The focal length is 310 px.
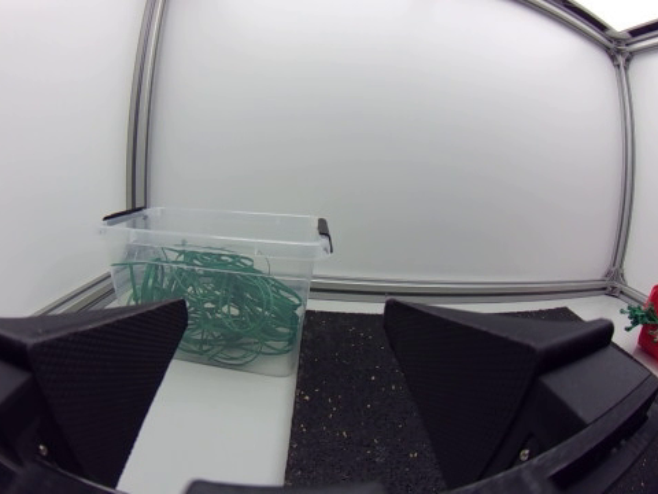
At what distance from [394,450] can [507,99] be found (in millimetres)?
709

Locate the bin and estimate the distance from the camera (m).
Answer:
(218,220), 0.466 m

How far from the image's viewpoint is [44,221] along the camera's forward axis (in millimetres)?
313

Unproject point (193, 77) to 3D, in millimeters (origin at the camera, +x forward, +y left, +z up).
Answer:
(538, 276, 356)

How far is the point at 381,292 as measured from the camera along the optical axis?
622 millimetres

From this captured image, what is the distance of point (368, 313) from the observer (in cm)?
53.2

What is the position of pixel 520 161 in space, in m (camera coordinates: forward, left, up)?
(0.611, -0.456, 0.186)

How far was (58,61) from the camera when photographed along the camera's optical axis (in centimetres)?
26.4

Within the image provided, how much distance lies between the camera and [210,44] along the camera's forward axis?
20.52 inches

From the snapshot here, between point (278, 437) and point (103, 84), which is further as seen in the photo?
point (103, 84)

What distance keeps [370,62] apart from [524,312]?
1.972ft

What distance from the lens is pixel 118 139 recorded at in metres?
0.484

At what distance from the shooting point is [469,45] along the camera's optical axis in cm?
54.0

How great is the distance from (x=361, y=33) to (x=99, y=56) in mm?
517

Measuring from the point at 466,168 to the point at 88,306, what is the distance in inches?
30.29

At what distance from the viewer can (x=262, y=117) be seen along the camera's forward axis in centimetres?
56.9

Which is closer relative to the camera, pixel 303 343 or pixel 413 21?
pixel 303 343

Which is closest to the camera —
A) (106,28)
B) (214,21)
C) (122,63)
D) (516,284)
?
(106,28)
